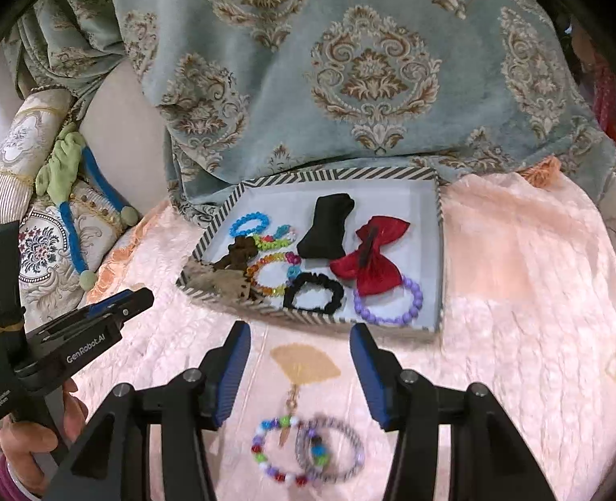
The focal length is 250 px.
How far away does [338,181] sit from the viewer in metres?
0.371

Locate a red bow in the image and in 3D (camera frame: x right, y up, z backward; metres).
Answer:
(369, 258), at (0.065, -0.008, -0.256)

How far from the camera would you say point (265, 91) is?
0.367 metres

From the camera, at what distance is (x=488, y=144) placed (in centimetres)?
28.8

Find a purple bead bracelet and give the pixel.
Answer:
(390, 301)

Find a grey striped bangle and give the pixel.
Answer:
[331, 449]

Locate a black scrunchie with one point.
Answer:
(315, 293)

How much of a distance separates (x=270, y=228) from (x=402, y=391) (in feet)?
1.074

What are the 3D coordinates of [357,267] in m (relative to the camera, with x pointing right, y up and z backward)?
(0.052, -0.018, -0.254)

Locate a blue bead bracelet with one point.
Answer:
[249, 223]

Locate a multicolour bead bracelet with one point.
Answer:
[279,451]

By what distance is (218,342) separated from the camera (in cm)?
26.4

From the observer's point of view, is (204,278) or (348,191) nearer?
(204,278)

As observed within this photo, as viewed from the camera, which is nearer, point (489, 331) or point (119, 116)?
point (489, 331)

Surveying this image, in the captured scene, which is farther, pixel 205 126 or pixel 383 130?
pixel 205 126

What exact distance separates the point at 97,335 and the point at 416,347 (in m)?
0.247

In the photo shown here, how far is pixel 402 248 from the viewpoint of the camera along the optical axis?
274mm

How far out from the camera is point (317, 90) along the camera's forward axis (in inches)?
13.11

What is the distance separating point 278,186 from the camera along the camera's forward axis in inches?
16.39

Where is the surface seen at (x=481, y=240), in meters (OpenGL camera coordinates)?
(0.209, 0.015, -0.244)

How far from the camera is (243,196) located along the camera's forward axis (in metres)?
0.434

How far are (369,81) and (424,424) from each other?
0.406 m

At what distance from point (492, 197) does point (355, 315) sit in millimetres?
244
